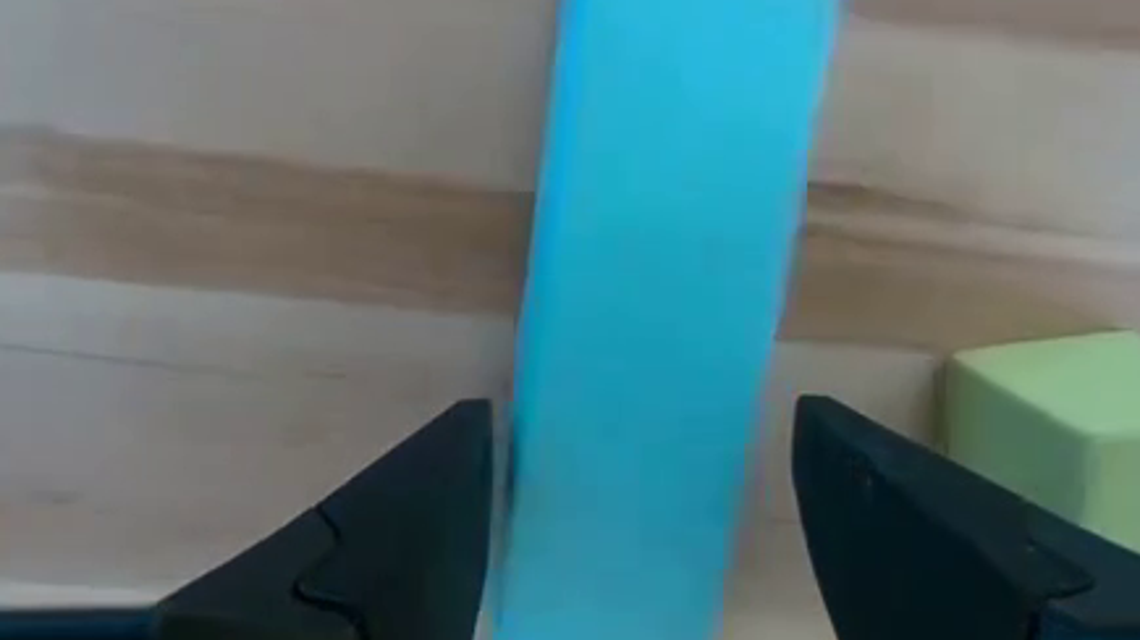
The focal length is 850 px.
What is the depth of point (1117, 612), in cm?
5.6
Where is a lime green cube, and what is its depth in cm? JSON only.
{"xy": [1136, 457], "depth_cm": 9.7}
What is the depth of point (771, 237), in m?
0.100
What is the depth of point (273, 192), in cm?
11.1
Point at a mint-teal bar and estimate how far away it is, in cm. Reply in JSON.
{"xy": [664, 313], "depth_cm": 10.0}
